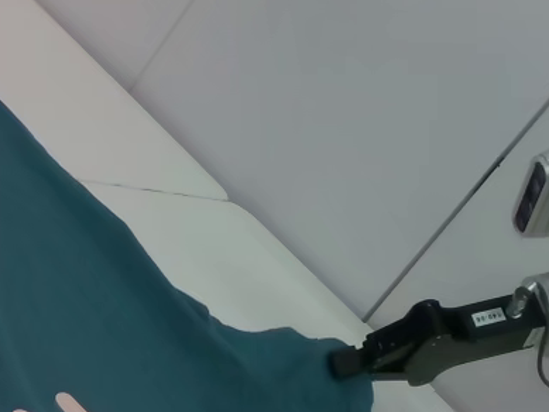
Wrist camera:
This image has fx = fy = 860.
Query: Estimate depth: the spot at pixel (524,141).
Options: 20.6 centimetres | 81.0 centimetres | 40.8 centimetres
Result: 81.0 centimetres
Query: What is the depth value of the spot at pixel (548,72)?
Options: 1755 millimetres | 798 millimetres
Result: 798 millimetres
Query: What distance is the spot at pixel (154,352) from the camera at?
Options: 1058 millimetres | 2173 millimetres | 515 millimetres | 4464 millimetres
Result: 515 millimetres
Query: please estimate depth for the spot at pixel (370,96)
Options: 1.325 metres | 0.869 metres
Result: 0.869 metres
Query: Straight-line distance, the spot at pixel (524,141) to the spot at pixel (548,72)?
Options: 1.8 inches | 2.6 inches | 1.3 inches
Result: 2.6 inches
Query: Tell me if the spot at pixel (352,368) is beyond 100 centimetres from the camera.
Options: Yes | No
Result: No
